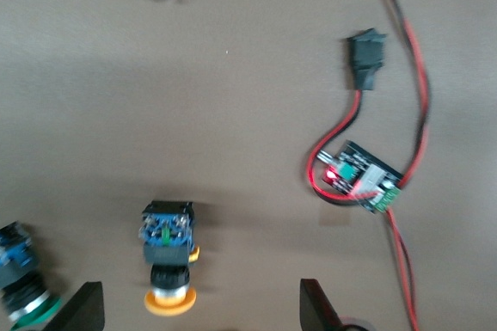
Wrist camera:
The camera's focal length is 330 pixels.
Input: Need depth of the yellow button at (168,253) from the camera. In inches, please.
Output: 9.3 in
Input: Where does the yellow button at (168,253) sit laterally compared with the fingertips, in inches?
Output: 1.2 in left
